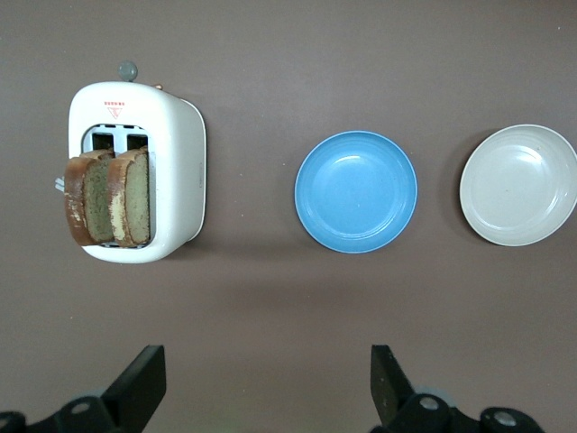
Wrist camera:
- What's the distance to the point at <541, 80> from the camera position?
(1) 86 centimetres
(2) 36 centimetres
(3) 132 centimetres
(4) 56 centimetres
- (4) 56 centimetres
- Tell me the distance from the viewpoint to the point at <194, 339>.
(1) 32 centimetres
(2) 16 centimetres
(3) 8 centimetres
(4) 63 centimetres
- (4) 63 centimetres
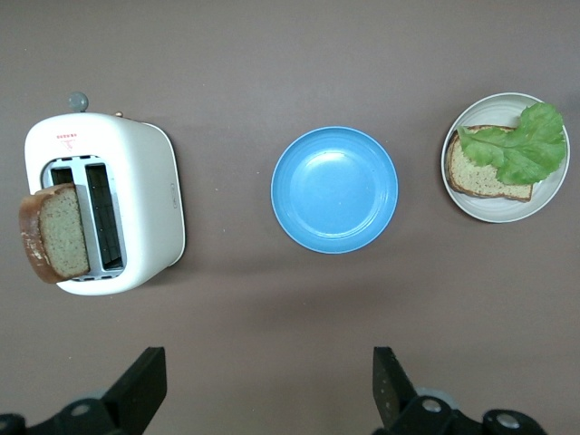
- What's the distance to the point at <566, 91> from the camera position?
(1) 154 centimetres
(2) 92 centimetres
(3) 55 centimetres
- (3) 55 centimetres
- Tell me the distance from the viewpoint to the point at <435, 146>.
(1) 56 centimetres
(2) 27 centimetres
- (1) 56 centimetres
